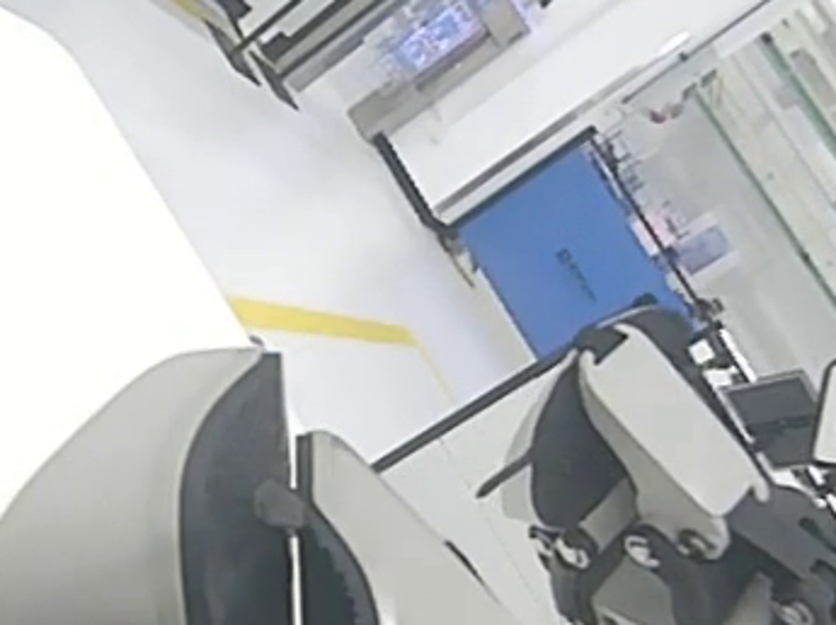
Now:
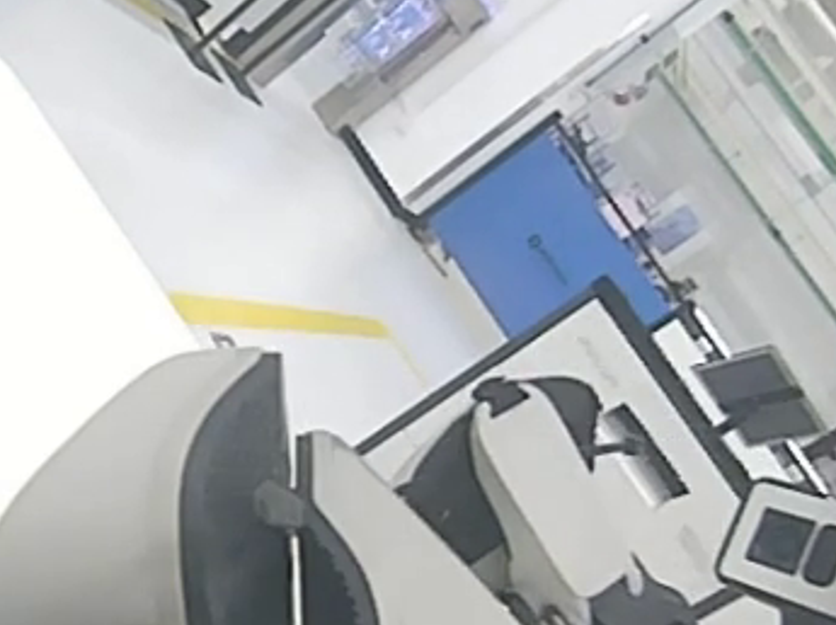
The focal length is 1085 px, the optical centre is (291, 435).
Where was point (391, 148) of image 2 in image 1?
[424, 157]
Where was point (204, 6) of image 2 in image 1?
[245, 8]
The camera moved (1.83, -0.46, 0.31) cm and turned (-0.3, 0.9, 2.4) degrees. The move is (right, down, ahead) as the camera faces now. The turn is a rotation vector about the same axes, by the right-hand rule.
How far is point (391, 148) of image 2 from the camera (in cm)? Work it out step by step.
In image 1: (424, 157)
Lens distortion: small
Corrected for the turn = (424, 157) rotated by (0.3, -0.9, -2.4) degrees = (395, 146)
Parallax in x = 395 - 391 = 4 px, too small to triangulate
Estimated depth ~ 417.1 cm
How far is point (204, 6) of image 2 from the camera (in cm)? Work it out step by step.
In image 1: (245, 8)
Lens distortion: small
Corrected for the turn = (245, 8) rotated by (0.3, -0.9, -2.4) degrees = (210, 4)
Parallax in x = 210 - 204 = 6 px, too small to triangulate
Estimated depth ~ 376.0 cm
